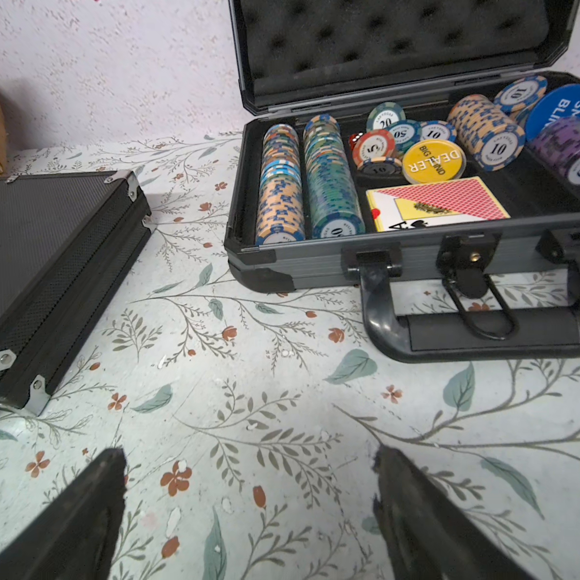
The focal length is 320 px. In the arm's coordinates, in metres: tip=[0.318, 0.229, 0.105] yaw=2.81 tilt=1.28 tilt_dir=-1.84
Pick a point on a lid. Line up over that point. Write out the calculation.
Lid: pixel (314, 49)
Where the gripper would land: (292, 540)
Offset right in the image: about 0.070 m
Offset up in the image: about 0.384 m
Image right, in the arm's axes = (cos(yaw), sin(yaw)) = (cos(2.81), sin(2.81)) = (-0.946, 0.326)
Image up, in the arm's axes = (-sin(yaw), cos(yaw)) = (-0.326, -0.946)
Move = offset right * image right + offset up * image up = 0.070 * (-0.946, 0.326) + 0.384 * (-0.326, -0.946) = (-0.191, -0.340) m
New position = tip + move = (0.318, 0.229) + (-0.191, -0.340) = (0.127, -0.111) m
Distance to move = sqrt((-0.191)^2 + (-0.340)^2) = 0.390 m
Lined up before moving (within 0.02 m)? 0.390 >= 0.02, so no
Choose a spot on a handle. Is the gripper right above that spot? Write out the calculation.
Handle: pixel (566, 331)
Where the gripper would land: (292, 540)
Offset right in the image: about 0.162 m
Offset up in the image: about 0.082 m
Image right, in the arm's axes = (cos(yaw), sin(yaw)) = (cos(2.81), sin(2.81)) = (-0.946, 0.326)
Image up, in the arm's axes = (-sin(yaw), cos(yaw)) = (-0.326, -0.946)
Move = offset right * image right + offset up * image up = 0.162 * (-0.946, 0.326) + 0.082 * (-0.326, -0.946) = (-0.180, -0.025) m
New position = tip + move = (0.318, 0.229) + (-0.180, -0.025) = (0.138, 0.204) m
Distance to move = sqrt((-0.180)^2 + (-0.025)^2) = 0.182 m
Lined up (within 0.02 m)? 0.182 >= 0.02, so no
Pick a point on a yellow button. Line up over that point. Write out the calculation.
Yellow button: pixel (434, 160)
Where the gripper would land: (292, 540)
Offset right in the image: about 0.152 m
Offset up in the image: about 0.249 m
Image right, in the arm's axes = (cos(yaw), sin(yaw)) = (cos(2.81), sin(2.81)) = (-0.946, 0.326)
Image up, in the arm's axes = (-sin(yaw), cos(yaw)) = (-0.326, -0.946)
Move = offset right * image right + offset up * image up = 0.152 * (-0.946, 0.326) + 0.249 * (-0.326, -0.946) = (-0.225, -0.186) m
New position = tip + move = (0.318, 0.229) + (-0.225, -0.186) = (0.093, 0.043) m
Distance to move = sqrt((-0.225)^2 + (-0.186)^2) = 0.292 m
Lined up before moving (within 0.02 m)? 0.292 >= 0.02, so no
